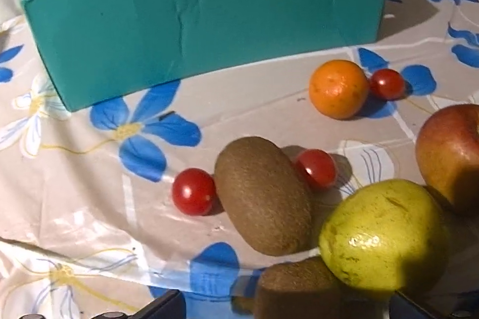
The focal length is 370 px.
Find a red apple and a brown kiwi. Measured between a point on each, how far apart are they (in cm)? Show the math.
Red apple: pixel (467, 151), depth: about 18.4 cm
Brown kiwi: pixel (266, 201), depth: about 18.1 cm
Difference across the image: about 11.2 cm
Depth difference = 18.4 - 18.1 = 0.3 cm
Distance = sqrt(difference across the image^2 + depth difference^2) = sqrt(11.2^2 + 0.3^2) = 11.2 cm
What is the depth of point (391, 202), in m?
0.155
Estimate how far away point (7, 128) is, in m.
0.251
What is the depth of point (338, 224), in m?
0.163
